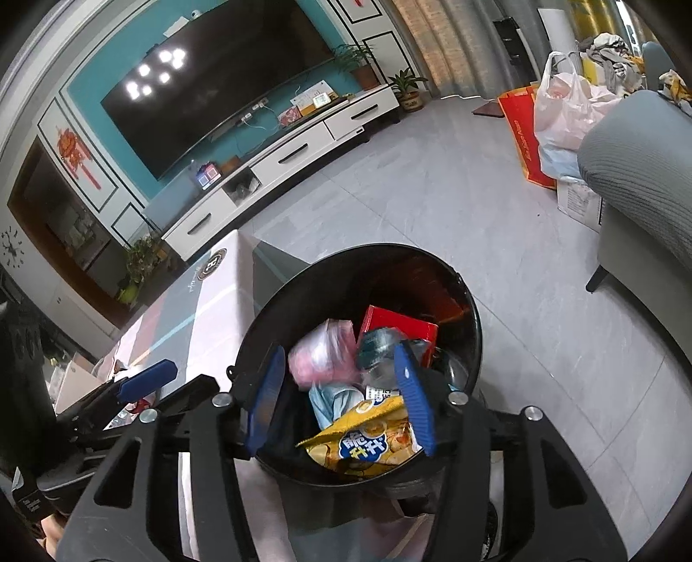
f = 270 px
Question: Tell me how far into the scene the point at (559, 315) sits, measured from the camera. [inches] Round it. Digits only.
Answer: 19

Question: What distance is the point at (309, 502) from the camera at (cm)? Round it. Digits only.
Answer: 17

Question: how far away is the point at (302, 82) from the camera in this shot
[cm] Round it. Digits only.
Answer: 162

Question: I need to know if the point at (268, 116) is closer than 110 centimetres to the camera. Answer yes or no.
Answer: No.

